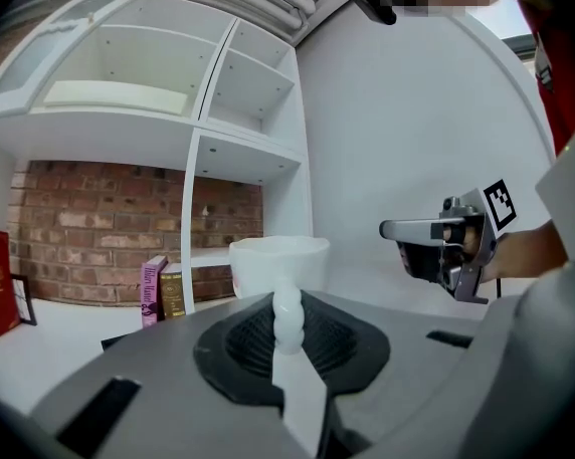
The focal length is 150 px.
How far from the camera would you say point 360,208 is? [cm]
It's roughly 62.1 cm from the lens.
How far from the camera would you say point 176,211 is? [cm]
It's roughly 45.4 cm from the lens.
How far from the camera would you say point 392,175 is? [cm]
It's roughly 50.8 cm from the lens.
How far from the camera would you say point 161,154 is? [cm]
It's roughly 29.9 cm from the lens.
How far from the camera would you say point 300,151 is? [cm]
It's roughly 39.3 cm from the lens.
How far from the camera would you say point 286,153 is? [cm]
It's roughly 36.0 cm from the lens.
